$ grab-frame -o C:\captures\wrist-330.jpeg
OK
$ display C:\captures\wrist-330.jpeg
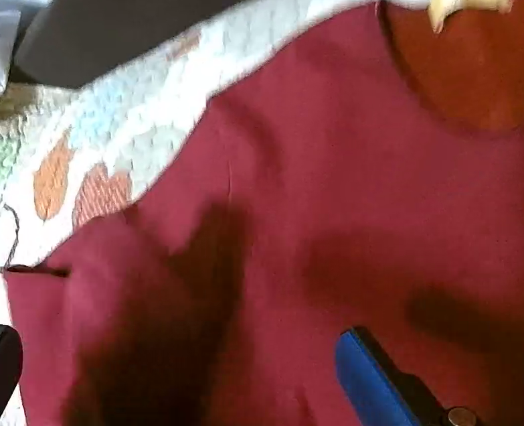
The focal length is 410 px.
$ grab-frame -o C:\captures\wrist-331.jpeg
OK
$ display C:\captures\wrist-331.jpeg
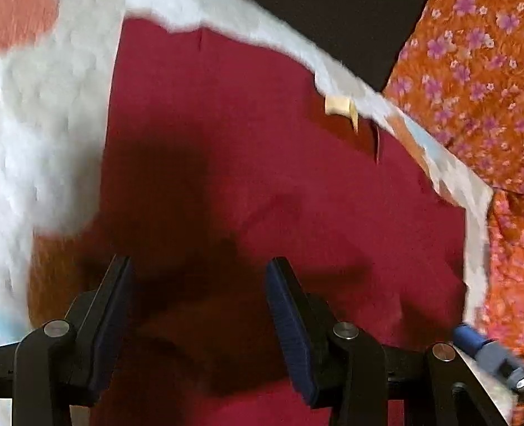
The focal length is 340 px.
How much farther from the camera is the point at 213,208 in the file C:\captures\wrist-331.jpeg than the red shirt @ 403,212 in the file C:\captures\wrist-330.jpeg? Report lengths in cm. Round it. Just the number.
3
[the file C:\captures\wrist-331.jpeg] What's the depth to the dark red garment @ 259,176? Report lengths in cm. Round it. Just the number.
22
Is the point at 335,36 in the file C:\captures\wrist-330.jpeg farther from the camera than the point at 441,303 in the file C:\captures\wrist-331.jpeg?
no
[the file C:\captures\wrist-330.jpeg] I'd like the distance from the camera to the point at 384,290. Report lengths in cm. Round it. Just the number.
15
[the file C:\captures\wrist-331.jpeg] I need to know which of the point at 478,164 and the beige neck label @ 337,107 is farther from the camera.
point at 478,164
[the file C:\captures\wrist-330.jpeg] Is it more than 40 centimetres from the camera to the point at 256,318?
no
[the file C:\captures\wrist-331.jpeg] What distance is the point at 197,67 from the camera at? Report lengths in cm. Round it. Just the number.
21
